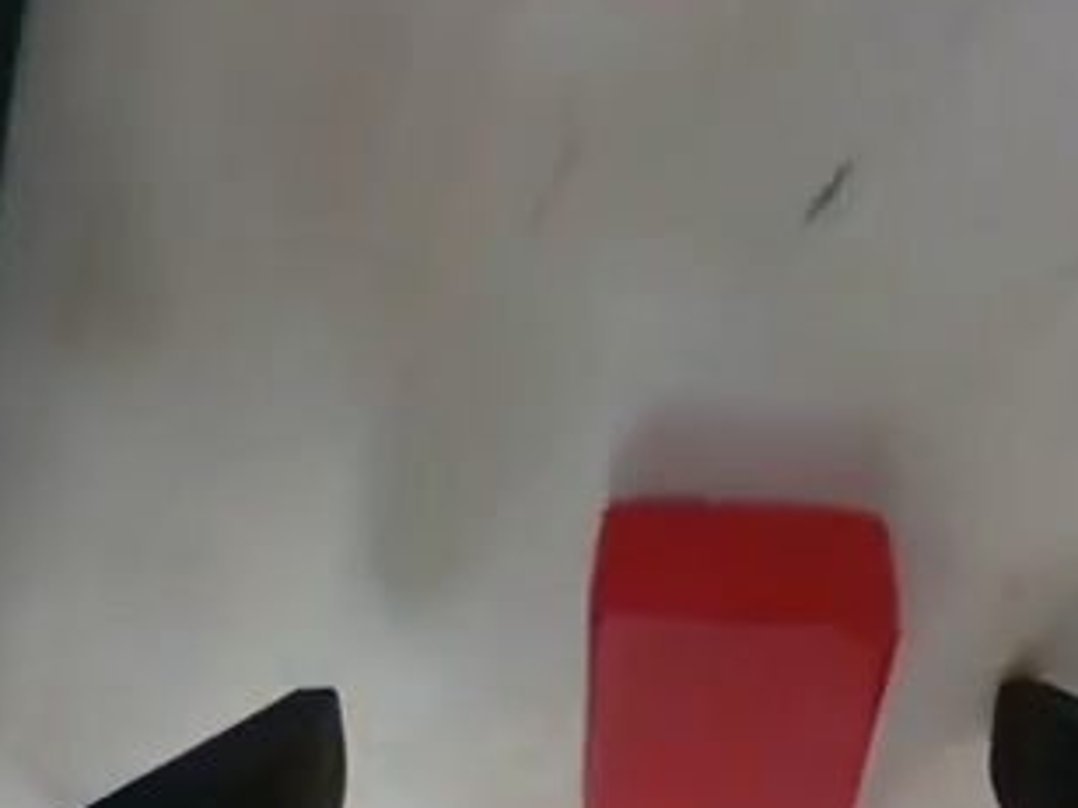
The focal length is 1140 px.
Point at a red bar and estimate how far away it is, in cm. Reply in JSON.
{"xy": [729, 774], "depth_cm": 10.0}
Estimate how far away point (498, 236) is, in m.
0.09
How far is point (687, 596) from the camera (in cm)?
9.2
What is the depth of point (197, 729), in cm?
13.6
